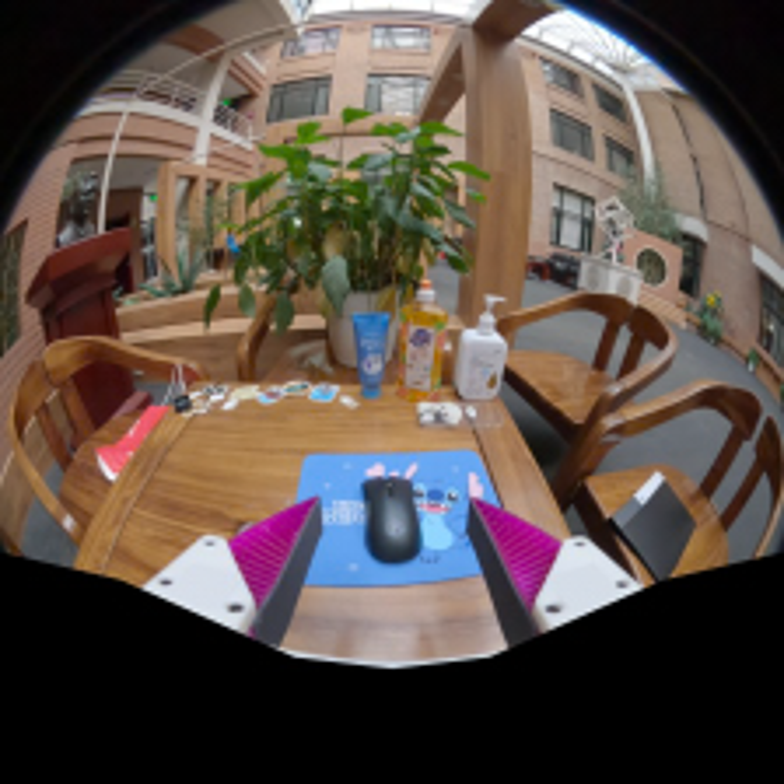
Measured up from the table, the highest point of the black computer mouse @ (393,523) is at four centimetres.
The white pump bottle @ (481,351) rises thirteen centimetres from the table.
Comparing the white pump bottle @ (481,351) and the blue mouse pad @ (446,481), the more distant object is the white pump bottle.
